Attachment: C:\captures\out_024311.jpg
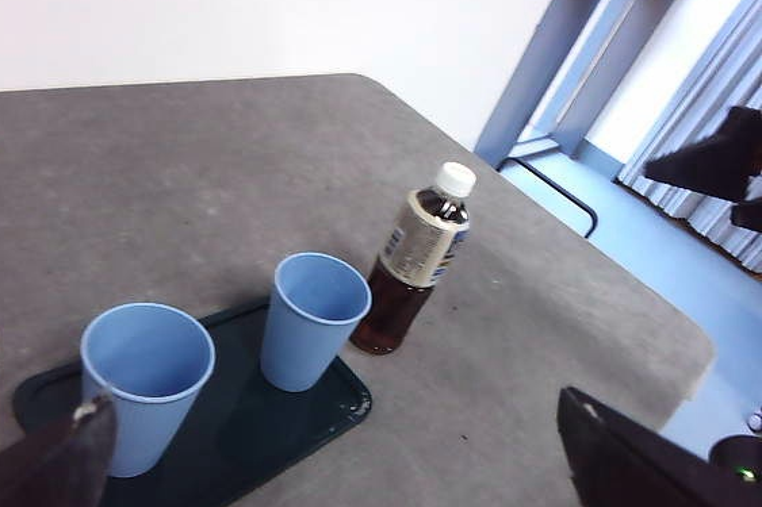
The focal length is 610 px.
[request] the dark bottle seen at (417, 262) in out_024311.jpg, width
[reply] About 2.4 in.
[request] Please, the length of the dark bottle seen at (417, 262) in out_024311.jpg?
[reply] About 8.2 in.
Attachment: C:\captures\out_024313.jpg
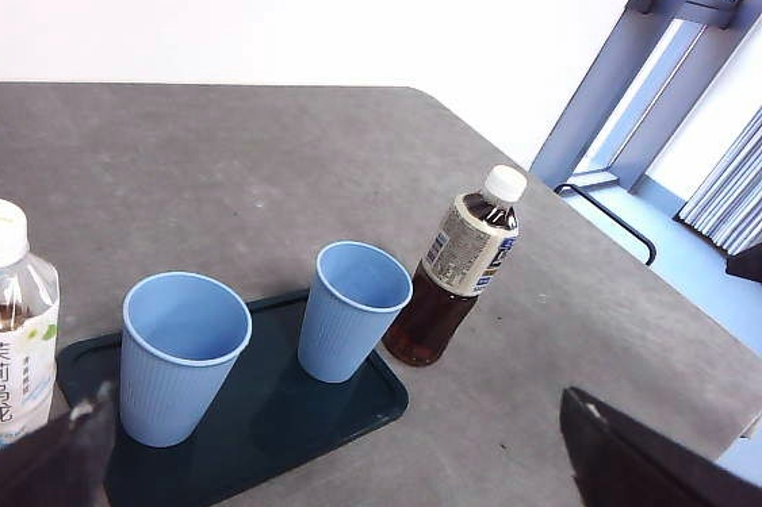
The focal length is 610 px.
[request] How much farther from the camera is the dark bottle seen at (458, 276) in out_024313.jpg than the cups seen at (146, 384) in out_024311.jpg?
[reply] 3.5 in.
